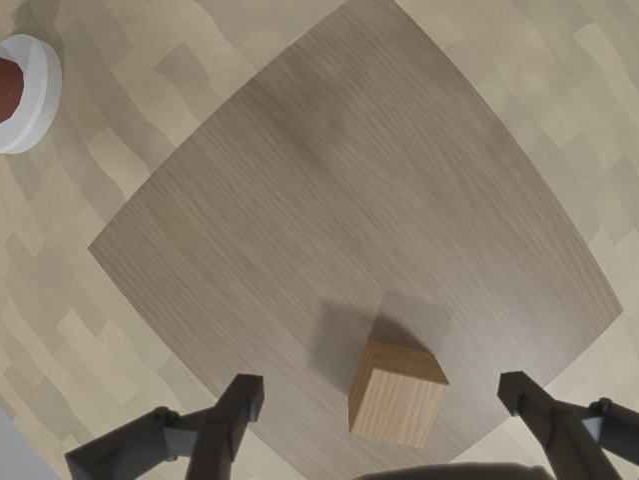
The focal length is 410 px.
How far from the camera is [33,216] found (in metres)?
0.255

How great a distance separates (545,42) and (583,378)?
242mm

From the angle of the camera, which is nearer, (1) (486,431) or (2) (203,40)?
(2) (203,40)

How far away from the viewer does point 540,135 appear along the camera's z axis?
22.9 centimetres

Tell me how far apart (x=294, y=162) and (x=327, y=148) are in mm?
22

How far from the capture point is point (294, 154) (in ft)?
0.784

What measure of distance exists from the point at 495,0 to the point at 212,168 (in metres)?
0.214

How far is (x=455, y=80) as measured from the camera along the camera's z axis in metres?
0.228

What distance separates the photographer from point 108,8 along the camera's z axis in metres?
0.233

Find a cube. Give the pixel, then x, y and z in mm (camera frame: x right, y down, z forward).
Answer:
(395, 394), at (41, 84, 208)

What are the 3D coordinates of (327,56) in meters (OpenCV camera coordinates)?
(0.004, -0.111, 0.230)

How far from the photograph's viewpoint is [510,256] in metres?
0.239

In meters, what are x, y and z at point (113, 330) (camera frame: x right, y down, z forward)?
(-0.147, 0.064, 0.261)

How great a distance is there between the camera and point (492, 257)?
240mm

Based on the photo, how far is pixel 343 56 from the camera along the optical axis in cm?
23.0

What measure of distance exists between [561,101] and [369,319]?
0.191 meters
